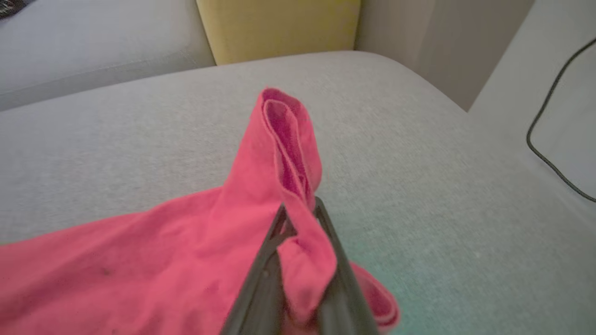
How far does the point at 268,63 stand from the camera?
13.34 inches

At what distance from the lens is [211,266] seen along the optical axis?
143 millimetres

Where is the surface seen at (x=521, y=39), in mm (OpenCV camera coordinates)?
(445, -295, 432)

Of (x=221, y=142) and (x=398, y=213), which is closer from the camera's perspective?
(x=398, y=213)

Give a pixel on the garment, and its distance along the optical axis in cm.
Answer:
(139,260), 14.5 cm

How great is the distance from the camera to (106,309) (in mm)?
125

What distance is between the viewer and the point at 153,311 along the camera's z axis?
4.90 inches

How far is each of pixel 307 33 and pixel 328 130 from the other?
0.333 meters

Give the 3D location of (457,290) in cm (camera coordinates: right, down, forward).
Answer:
(10.3, 6.8, 14.6)

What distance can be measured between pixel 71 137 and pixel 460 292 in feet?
1.186

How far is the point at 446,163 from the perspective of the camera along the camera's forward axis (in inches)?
8.21

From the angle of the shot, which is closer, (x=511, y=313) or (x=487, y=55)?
(x=511, y=313)

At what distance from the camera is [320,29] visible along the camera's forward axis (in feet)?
1.487

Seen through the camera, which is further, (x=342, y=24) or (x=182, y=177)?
(x=342, y=24)

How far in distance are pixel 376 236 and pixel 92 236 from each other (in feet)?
0.638

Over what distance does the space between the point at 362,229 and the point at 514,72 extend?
0.573 metres

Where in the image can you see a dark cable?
(528, 137)

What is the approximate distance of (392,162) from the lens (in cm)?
20.6

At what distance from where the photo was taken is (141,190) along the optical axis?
18.0cm
